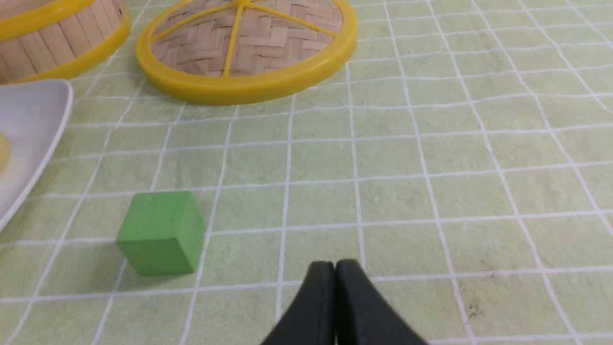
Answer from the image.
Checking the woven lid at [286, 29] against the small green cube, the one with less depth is the small green cube.
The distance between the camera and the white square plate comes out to 0.376 metres.
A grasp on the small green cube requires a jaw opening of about 0.050 metres.
